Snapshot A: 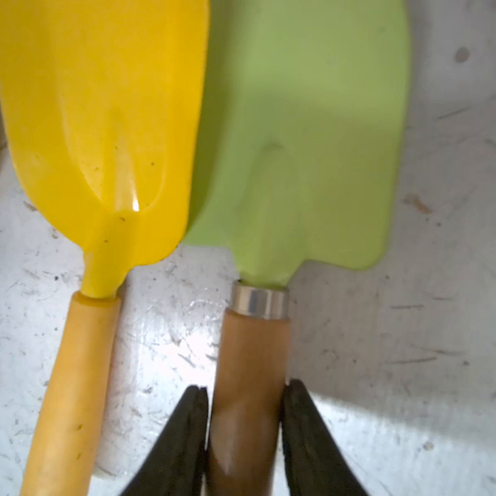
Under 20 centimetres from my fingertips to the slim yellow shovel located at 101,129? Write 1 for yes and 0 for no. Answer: 1
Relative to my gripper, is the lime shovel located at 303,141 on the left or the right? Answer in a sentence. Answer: For the lime shovel located at 303,141, it's right.
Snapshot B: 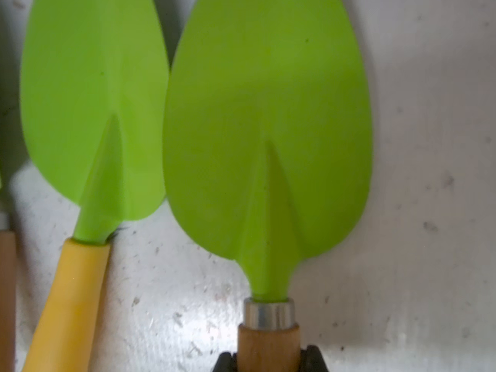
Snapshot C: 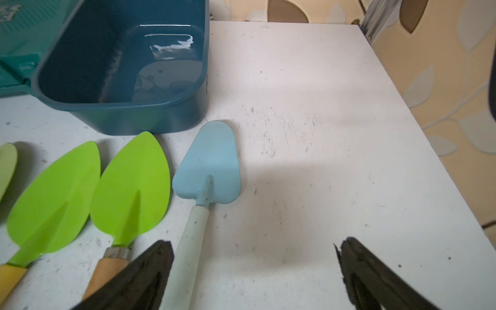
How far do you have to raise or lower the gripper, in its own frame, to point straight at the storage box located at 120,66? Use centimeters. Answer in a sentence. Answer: Jog 7.8 centimetres up.
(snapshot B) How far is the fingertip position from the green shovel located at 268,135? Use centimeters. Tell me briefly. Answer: Around 7.8 centimetres to the green shovel located at 268,135.
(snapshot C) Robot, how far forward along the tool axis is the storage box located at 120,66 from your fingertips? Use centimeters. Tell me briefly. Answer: The storage box located at 120,66: 23.5 centimetres.
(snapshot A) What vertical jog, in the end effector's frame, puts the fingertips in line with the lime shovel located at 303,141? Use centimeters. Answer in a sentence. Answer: Shift 7.6 centimetres up to line up.
